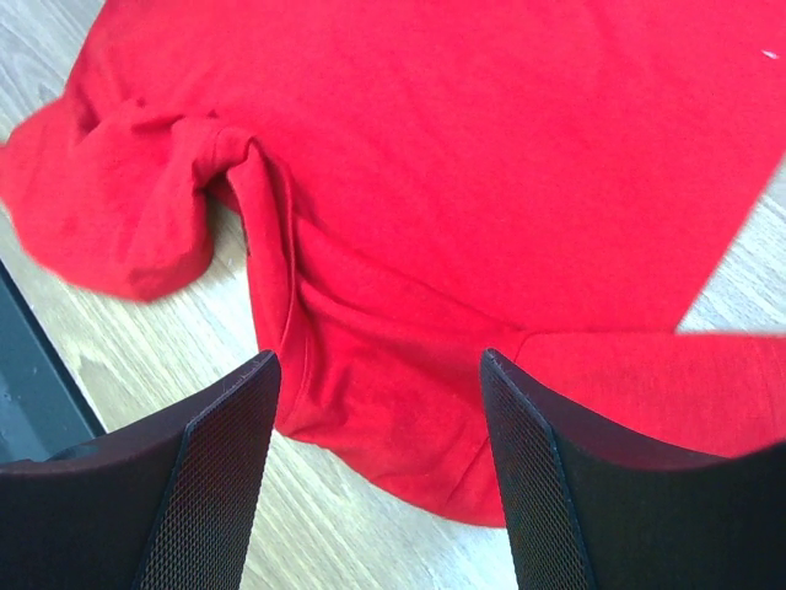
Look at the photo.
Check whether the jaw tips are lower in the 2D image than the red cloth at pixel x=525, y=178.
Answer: yes
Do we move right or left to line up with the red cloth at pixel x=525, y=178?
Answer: right
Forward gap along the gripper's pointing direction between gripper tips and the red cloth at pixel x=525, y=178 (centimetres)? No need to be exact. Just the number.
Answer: 14
